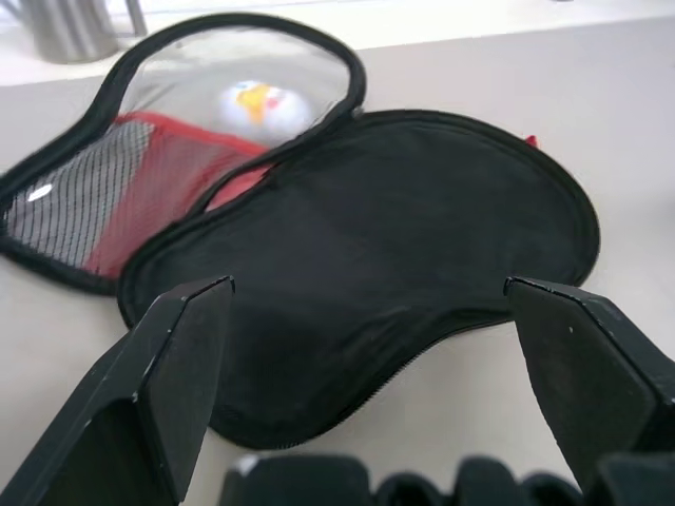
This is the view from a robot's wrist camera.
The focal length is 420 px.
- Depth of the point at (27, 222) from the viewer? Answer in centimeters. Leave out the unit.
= 22.7
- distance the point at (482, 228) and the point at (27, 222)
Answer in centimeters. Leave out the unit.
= 25.6
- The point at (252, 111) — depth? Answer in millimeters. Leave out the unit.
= 320
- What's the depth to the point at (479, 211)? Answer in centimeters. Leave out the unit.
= 24.9
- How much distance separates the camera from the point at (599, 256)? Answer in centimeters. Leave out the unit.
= 23.5
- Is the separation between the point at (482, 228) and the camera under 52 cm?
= Yes
